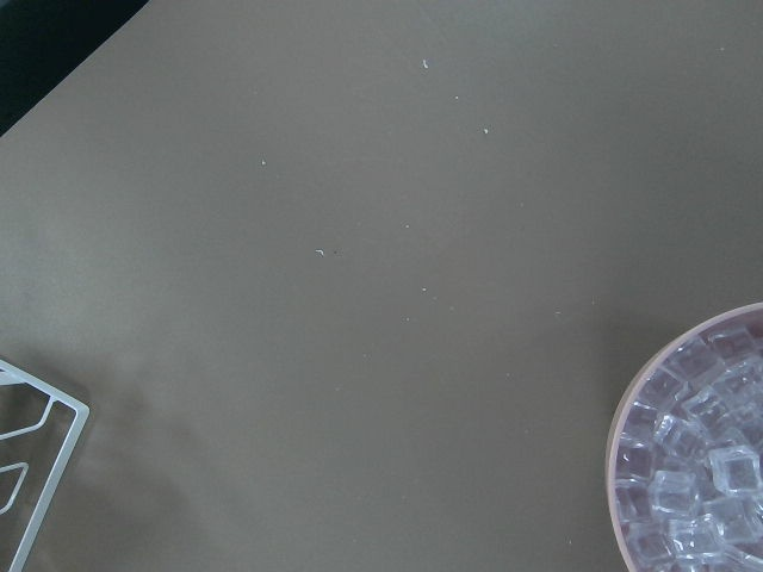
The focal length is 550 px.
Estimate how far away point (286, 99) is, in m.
0.441
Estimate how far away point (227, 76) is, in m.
0.450
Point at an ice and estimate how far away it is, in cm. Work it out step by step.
Position in the image: (734, 465)
Edge pixels: (732, 447), (739, 495)
Size in the image = sqrt((739 - 732)^2 + (495 - 447)^2) = 49 px
True size: about 2.7 cm
Depth = focal length * true size / size in the image = 550 * 2.7 / 49 = 30.3 cm
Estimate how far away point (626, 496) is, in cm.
31.8
